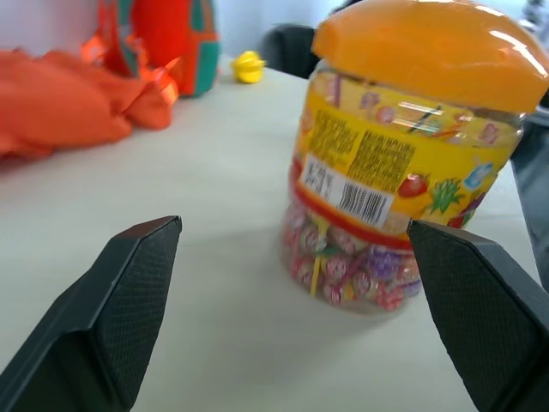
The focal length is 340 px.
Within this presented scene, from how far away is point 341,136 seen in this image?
0.486 ft

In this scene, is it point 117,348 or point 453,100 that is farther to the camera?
point 453,100

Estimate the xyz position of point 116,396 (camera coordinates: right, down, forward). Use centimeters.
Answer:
(-3.0, 3.5, 6.2)

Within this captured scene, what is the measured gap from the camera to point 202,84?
0.47 m

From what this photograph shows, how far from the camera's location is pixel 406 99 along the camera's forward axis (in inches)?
5.06

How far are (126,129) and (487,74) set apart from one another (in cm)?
32.6

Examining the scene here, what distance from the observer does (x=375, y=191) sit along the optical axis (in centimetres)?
14.8

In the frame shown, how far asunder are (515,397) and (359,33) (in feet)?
0.41

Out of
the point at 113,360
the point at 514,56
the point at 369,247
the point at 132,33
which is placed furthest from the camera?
the point at 132,33

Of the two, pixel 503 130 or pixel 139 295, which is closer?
pixel 139 295

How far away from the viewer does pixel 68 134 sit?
0.30 m

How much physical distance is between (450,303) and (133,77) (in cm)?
42.9

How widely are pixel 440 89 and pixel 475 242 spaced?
0.232ft

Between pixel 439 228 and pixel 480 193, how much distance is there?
3.18 inches

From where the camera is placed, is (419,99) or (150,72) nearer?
(419,99)

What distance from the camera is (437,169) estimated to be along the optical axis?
0.450ft

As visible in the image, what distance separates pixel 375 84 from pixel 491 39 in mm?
43

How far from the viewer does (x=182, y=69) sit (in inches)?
17.19

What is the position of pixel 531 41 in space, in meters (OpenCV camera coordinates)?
(0.101, -0.065, 0.131)

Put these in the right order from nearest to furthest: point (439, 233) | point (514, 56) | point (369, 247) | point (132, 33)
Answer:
point (439, 233)
point (514, 56)
point (369, 247)
point (132, 33)

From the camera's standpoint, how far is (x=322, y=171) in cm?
16.3

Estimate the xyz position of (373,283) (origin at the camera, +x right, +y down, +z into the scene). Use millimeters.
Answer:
(53, 41, 182)

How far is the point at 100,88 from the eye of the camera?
0.33 meters
